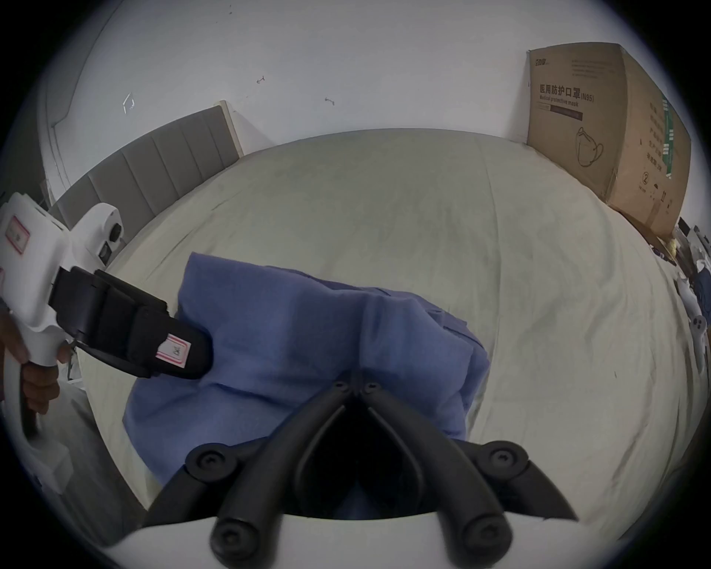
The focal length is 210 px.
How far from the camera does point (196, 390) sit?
111mm

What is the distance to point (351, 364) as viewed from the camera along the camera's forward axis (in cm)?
10.7

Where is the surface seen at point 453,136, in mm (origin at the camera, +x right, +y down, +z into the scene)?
(344, -523, 569)

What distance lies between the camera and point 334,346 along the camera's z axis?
110 mm

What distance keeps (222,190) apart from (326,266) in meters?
0.49

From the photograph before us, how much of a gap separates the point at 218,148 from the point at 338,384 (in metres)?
1.24

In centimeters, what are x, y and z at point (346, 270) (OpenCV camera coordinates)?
(-0.7, -1.2, 18.1)

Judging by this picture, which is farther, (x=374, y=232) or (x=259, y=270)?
(x=374, y=232)

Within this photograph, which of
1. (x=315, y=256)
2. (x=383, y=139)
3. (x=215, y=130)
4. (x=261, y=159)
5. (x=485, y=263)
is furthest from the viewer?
(x=215, y=130)

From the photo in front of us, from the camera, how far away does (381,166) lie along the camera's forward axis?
0.35 meters

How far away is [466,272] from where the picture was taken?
0.16 meters

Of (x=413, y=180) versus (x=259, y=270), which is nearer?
(x=259, y=270)

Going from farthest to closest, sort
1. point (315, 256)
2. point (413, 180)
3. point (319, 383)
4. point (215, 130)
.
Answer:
point (215, 130) → point (413, 180) → point (315, 256) → point (319, 383)

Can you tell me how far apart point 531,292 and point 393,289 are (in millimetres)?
121

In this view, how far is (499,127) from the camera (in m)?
0.62

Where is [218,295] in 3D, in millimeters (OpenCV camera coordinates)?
(-93, 7, 124)

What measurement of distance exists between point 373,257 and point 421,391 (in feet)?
0.41

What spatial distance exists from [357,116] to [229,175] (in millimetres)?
619

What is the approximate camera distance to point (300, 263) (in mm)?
196

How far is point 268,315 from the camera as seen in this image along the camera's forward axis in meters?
0.12

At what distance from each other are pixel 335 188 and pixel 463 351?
28.9cm

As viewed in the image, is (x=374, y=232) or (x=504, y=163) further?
(x=504, y=163)

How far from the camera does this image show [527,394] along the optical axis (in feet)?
0.29
